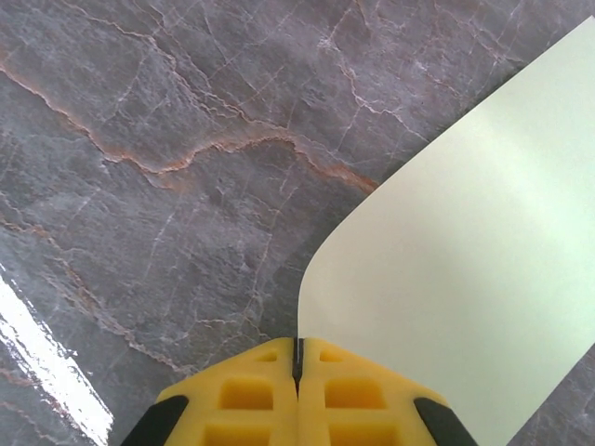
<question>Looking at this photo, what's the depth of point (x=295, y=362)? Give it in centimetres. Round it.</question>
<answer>8 cm or so.</answer>
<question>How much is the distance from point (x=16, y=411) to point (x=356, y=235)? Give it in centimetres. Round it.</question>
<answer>Estimated: 11 cm.</answer>
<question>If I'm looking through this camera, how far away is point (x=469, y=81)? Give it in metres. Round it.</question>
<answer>0.15 m.</answer>
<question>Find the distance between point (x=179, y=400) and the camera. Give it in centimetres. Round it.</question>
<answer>It's about 6 cm away.</answer>
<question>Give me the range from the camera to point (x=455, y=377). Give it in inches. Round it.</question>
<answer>Approximately 5 in.</answer>
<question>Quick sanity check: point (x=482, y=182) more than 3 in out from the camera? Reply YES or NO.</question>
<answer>YES</answer>
